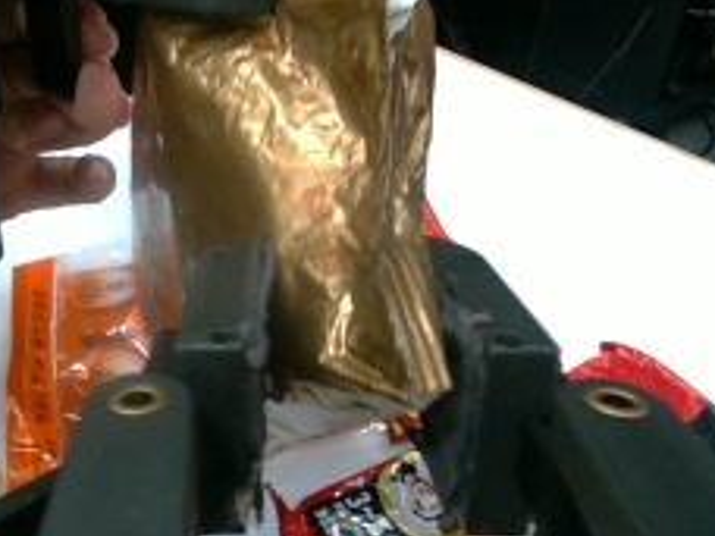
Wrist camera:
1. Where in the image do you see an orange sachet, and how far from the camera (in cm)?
column 76, row 343, 33.2 cm
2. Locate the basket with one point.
This photo doesn't show any basket.
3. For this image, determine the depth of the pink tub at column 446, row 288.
I can't answer that: there isn't a pink tub in the photo.
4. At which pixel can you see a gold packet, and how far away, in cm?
column 296, row 155, 10.8 cm
